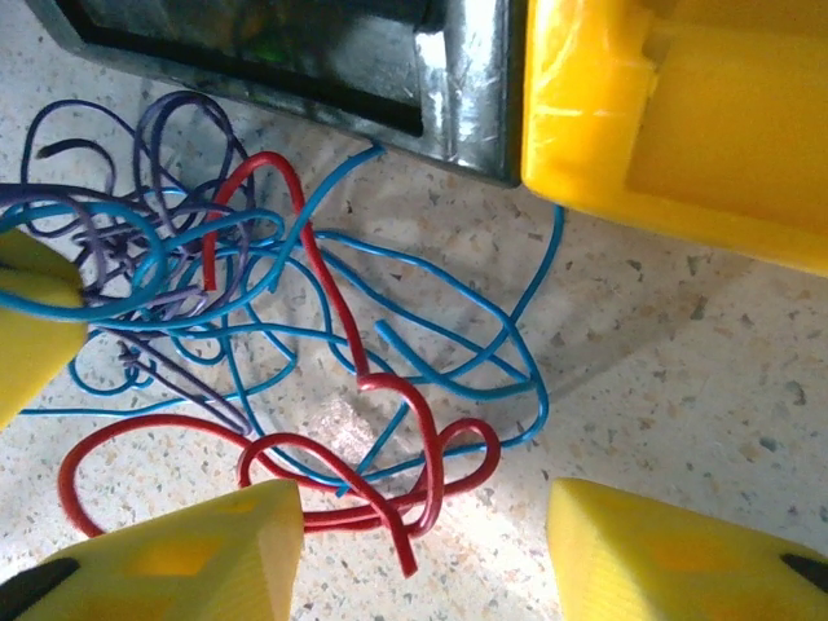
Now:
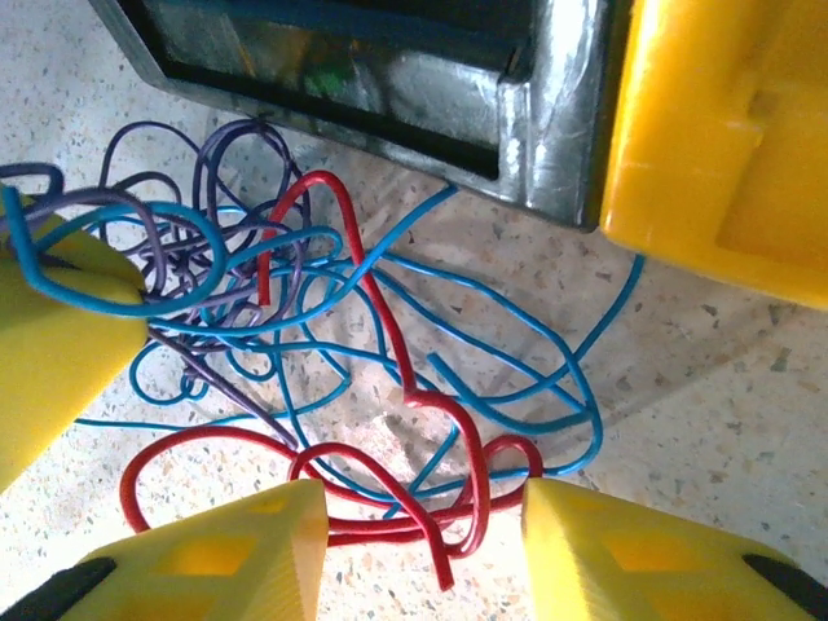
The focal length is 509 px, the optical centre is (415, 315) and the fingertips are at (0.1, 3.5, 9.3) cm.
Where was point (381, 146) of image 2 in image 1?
[314, 110]
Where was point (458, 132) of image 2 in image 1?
[383, 89]
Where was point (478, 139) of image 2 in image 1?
[401, 95]
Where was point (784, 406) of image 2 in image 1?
[703, 352]
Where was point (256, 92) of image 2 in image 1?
[187, 57]
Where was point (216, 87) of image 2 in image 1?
[142, 53]
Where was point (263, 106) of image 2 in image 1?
[198, 74]
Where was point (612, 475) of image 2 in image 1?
[550, 430]
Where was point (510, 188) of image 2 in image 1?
[434, 143]
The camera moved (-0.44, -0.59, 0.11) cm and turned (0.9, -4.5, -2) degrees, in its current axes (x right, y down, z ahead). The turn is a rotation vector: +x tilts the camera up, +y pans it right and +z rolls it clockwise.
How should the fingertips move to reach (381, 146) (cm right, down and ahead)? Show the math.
In image 1: (314, 110)
Lens distortion: small
Without the rotation = (314, 110) rotated by (-0.9, 4.5, 2) degrees = (362, 119)
Disparity in y = 119 − 146 = -27 px
Pixels from centre = 119 − 315 = -196 px
Depth = (focal length × move down − pixels from centre × move ahead) / disparity = (509 × (-0.59) − (-196) × 0.11) / (-27) = (-300.31 − (-21.56)) / (-27) = -278.75 / (-27) = 10.3 cm
Right of the camera = (x − centre x) × depth / focal length = (381 − 415) × 10.3 / 509 = -0.7 cm
Down from the camera = (y − centre y) × depth / focal length = (146 − 315) × 10.3 / 509 = -3.4 cm
From the fingertips = (right, down, depth) − fingertips = (-0.7, -3.4, 10.3) − (0.1, 3.5, 9.3) = (-0.8, -6.9, 1.0) cm
If I closed now, would that point be between the fingertips? no
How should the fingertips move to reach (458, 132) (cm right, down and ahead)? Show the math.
In image 1: (383, 89)
Lens distortion: small
Without the rotation = (383, 89) rotated by (-0.9, 4.5, 2) degrees = (431, 99)
Disparity in y = 99 − 132 = -33 px
Pixels from centre = 99 − 315 = -216 px
Depth = (focal length × move down − pixels from centre × move ahead) / disparity = (509 × (-0.59) − (-216) × 0.11) / (-33) = (-300.31 − (-23.76)) / (-33) = -276.55 / (-33) = 8.4 cm
Right of the camera = (x − centre x) × depth / focal length = (458 − 415) × 8.4 / 509 = 0.7 cm
Down from the camera = (y − centre y) × depth / focal length = (132 − 315) × 8.4 / 509 = -3.0 cm
From the fingertips = (right, down, depth) − fingertips = (0.7, -3.0, 8.4) − (0.1, 3.5, 9.3) = (0.6, -6.5, -0.9) cm
If I closed now, would that point be between the fingertips? no
